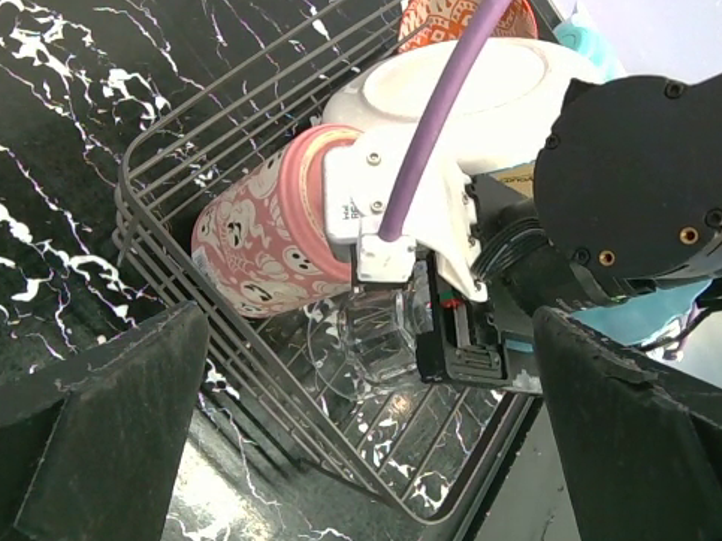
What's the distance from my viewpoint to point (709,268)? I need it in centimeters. 16.7 cm
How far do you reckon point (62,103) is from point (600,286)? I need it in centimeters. 33.1 cm
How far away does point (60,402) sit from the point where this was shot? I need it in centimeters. 8.3 cm
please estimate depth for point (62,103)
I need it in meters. 0.364 m
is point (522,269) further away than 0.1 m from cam yep
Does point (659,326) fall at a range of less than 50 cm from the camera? yep
